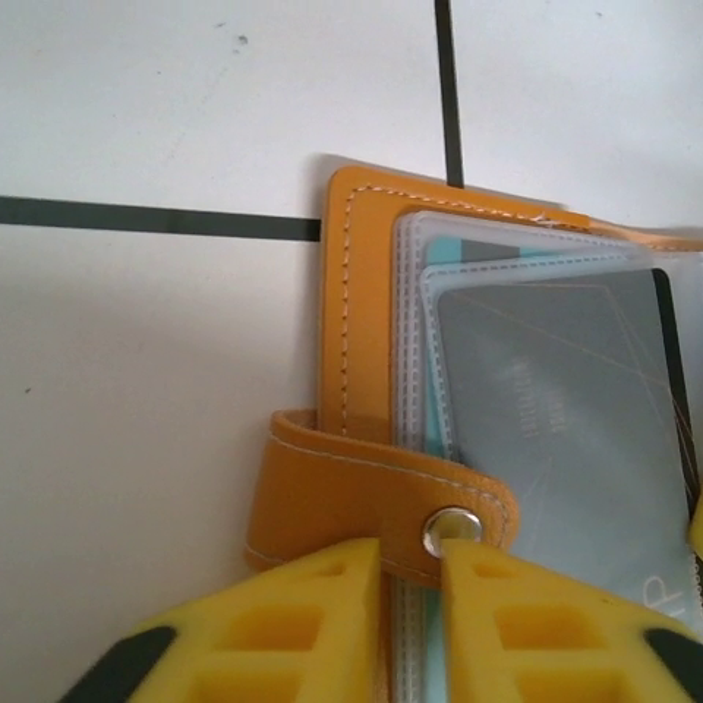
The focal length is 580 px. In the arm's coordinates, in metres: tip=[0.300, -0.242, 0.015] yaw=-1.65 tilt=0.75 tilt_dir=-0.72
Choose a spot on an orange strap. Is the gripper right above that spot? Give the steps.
Orange strap: pixel (361, 498)
Where the gripper would land: (410, 565)
Error right in the picture ≈ -0.012 m
Error up in the picture ≈ 0.012 m
Picture right, in the arm's axes = (cos(yaw), sin(yaw)) = (cos(-1.65), sin(-1.65)) = (-0.079, -0.997)
Picture up, in the arm's axes = (-sin(yaw), cos(yaw)) = (0.997, -0.079)
Move = error right × picture right + error up × picture up = -0.012 × (-0.079, -0.997) + 0.012 × (0.997, -0.079) = (0.013, 0.011) m
New position = tip + move = (0.300, -0.242) + (0.013, 0.011) = (0.313, -0.231) m
Length of the move = √(0.013² + 0.011²) = 0.017 m
Lined up (within 0.02 m)? 0.017 < 0.02, so yes
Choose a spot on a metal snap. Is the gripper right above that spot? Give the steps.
Metal snap: pixel (451, 530)
Where the gripper would land: (410, 565)
Error right in the picture ≈ 0.001 m
Error up in the picture ≈ 0.007 m
Picture right, in the arm's axes = (cos(yaw), sin(yaw)) = (cos(-1.65), sin(-1.65)) = (-0.079, -0.997)
Picture up, in the arm's axes = (-sin(yaw), cos(yaw)) = (0.997, -0.079)
Move = error right × picture right + error up × picture up = 0.001 × (-0.079, -0.997) + 0.007 × (0.997, -0.079) = (0.007, -0.002) m
New position = tip + move = (0.300, -0.242) + (0.007, -0.002) = (0.307, -0.244) m
Length of the move = √(0.007² + (-0.002)²) = 0.007 m
Lined up (within 0.02 m)? 0.007 < 0.02, so yes
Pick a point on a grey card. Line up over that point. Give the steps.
Grey card: pixel (566, 425)
Where the gripper would land: (410, 565)
Error right in the picture ≈ 0.030 m
Error up in the picture ≈ 0.022 m
Picture right, in the arm's axes = (cos(yaw), sin(yaw)) = (cos(-1.65), sin(-1.65)) = (-0.079, -0.997)
Picture up, in the arm's axes = (-sin(yaw), cos(yaw)) = (0.997, -0.079)
Move = error right × picture right + error up × picture up = 0.030 × (-0.079, -0.997) + 0.022 × (0.997, -0.079) = (0.020, -0.032) m
New position = tip + move = (0.300, -0.242) + (0.020, -0.032) = (0.320, -0.274) m
Length of the move = √(0.020² + (-0.032)²) = 0.038 m
Lined up to begin with (within 0.02 m)? 0.038 ≥ 0.02, so no
